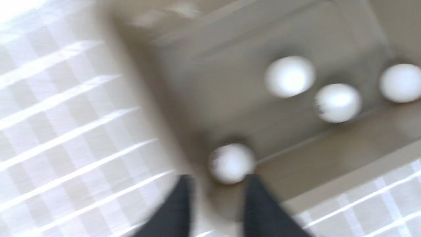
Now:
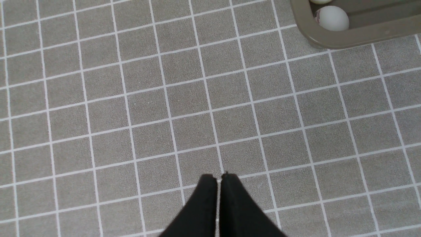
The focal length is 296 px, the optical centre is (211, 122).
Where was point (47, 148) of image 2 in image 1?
out of view
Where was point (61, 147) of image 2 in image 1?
out of view
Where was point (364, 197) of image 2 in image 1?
out of view
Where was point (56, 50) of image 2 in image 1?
out of view
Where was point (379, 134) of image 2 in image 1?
out of view
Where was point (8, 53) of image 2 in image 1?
out of view
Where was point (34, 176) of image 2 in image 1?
out of view
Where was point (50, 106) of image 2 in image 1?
out of view
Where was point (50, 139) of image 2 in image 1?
out of view
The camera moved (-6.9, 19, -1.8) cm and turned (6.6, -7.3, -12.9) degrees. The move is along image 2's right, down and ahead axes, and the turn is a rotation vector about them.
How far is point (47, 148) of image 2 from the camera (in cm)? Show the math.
Same point in image 1: out of view, so can't triangulate
Depth ≈ 34.6 cm
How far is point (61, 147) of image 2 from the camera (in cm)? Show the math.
Same point in image 1: out of view, so can't triangulate
Depth ≈ 34.4 cm
